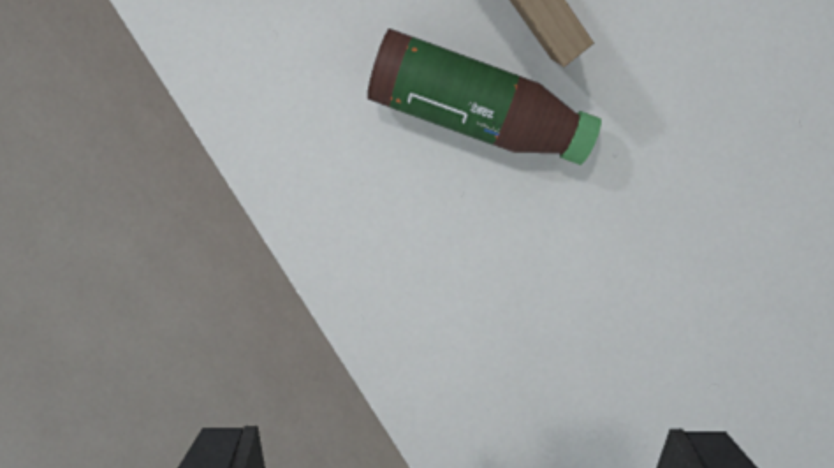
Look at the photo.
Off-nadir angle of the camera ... 20°
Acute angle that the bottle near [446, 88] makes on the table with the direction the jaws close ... 18°
